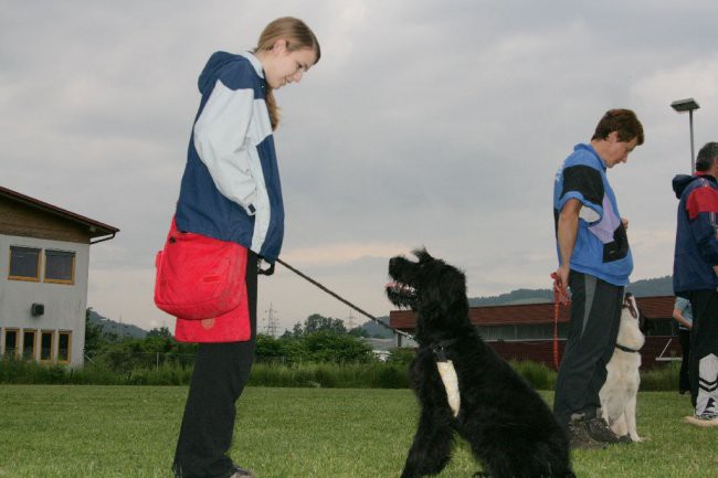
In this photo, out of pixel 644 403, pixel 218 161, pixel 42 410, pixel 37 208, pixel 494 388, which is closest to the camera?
pixel 218 161

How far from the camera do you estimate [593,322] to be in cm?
612

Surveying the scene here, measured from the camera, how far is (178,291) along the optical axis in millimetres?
3713

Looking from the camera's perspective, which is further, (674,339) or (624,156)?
(674,339)

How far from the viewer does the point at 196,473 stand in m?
3.89

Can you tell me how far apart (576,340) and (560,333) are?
43.8 m

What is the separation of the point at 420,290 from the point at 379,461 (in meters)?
1.58

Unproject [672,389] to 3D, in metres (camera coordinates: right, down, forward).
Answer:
(8.26, 3.96, 21.47)

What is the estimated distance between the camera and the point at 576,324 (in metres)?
6.18

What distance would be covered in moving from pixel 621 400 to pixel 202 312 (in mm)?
4946

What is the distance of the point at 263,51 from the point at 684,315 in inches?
447

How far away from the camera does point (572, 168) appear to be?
20.7 feet

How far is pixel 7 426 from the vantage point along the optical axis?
878 centimetres

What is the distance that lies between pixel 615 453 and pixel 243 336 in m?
3.55

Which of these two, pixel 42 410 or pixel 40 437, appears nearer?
pixel 40 437

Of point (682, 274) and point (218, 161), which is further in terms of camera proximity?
point (682, 274)

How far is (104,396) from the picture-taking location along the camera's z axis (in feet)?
49.1

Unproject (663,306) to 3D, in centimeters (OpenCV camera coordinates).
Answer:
(1695, 375, 4534)

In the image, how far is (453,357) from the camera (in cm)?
443

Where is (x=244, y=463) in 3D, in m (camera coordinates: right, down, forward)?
(-0.80, 1.56, 5.68)

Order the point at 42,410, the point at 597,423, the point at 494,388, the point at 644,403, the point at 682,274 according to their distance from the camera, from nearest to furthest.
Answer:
the point at 494,388 → the point at 597,423 → the point at 682,274 → the point at 42,410 → the point at 644,403

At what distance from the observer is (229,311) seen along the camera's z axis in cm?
380

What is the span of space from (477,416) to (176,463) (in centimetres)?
156
